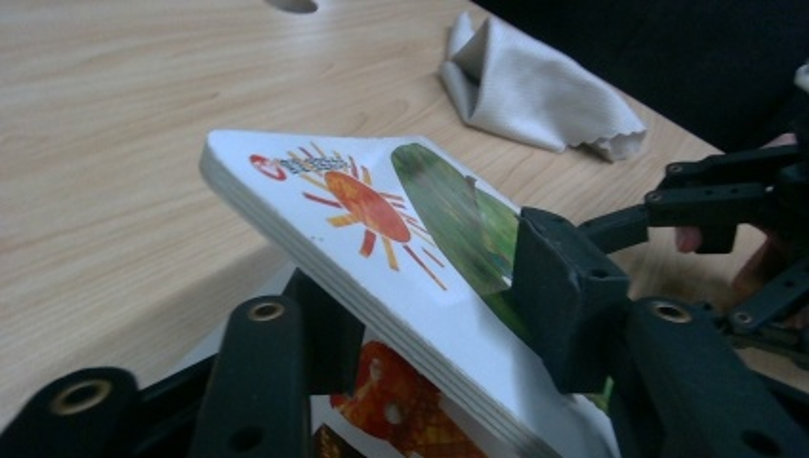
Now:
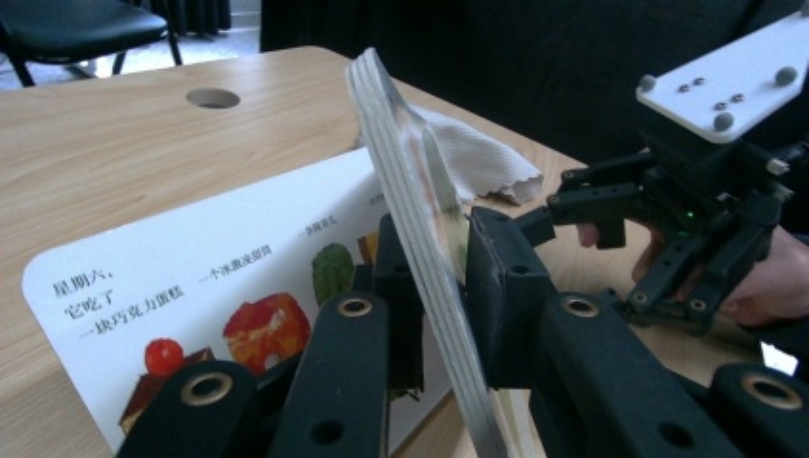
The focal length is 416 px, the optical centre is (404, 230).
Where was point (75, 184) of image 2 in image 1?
[148, 71]
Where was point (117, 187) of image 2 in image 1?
[190, 81]
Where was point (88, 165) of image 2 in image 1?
[162, 53]
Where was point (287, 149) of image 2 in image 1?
[366, 66]
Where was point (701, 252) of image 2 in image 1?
out of view
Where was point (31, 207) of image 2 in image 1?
[105, 88]
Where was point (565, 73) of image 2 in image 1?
[657, 30]
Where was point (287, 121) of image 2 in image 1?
[366, 36]
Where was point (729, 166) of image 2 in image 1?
out of view
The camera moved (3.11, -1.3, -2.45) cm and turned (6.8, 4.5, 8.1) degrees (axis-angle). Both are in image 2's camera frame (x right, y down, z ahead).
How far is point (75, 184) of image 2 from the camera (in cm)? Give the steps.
In image 1: (148, 71)
Lens distortion: small
Corrected for the turn = (148, 71) rotated by (-6.8, -4.5, -8.1) degrees = (93, 158)
Shift in y = 158 - 184 = -26 px
Pixels from centre = 158 - 230 = -72 px
Depth = (focal length · move down - pixels from centre · move ahead) / shift = (416 · (-1.3) - (-72) · (-2.45)) / (-26) = (-540.8 - 176.4) / (-26) = -717.2 / (-26) = 27.6 cm
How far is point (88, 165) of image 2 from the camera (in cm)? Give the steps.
In image 1: (162, 53)
Lens distortion: small
Corrected for the turn = (162, 53) rotated by (-6.8, -4.5, -8.1) degrees = (107, 139)
Shift in y = 139 - 165 = -26 px
Pixels from centre = 139 - 230 = -91 px
Depth = (focal length · move down - pixels from centre · move ahead) / shift = (416 · (-1.3) - (-91) · (-2.45)) / (-26) = (-540.8 - 222.95) / (-26) = -763.75 / (-26) = 29.4 cm
